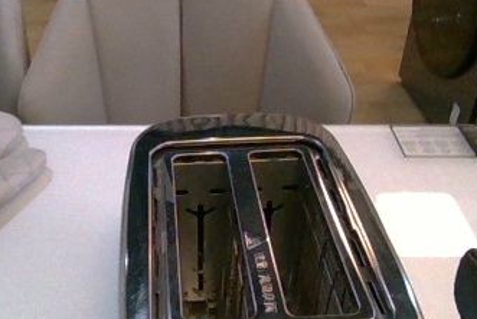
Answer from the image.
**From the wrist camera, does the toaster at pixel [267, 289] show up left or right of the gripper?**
right

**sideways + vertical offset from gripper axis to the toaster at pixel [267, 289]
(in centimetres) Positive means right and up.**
(4.2, -15.2)

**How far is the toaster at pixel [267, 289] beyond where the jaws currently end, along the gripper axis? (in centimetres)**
14.6

